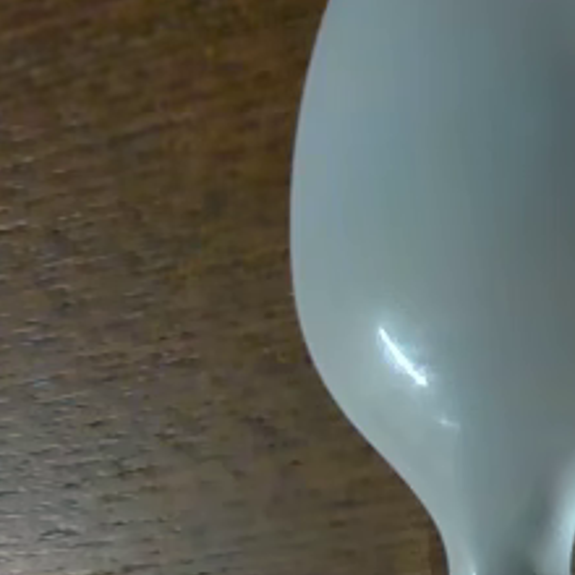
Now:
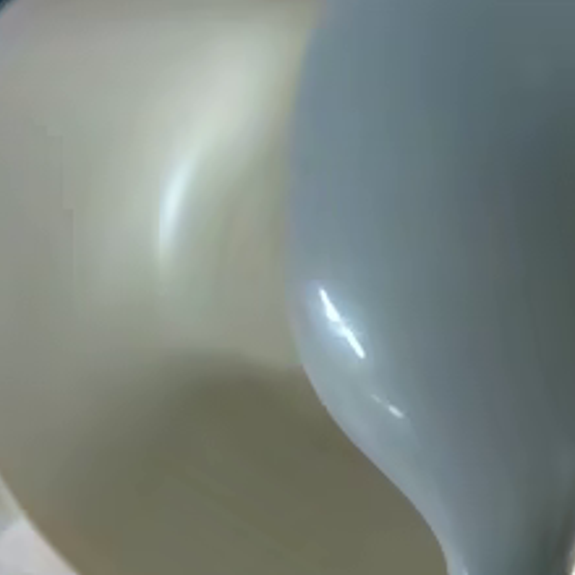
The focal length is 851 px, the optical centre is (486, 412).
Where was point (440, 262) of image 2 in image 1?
moved
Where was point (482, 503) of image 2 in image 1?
moved
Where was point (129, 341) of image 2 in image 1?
out of view
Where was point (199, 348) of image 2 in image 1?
out of view
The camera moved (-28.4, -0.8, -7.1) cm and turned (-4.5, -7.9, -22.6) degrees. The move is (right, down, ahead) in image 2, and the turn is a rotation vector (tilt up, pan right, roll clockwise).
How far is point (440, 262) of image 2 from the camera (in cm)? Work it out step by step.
In image 1: it moved, so can't triangulate
Depth ≈ 8.1 cm
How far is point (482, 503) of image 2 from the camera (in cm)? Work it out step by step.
In image 1: it moved, so can't triangulate
Depth ≈ 8.5 cm
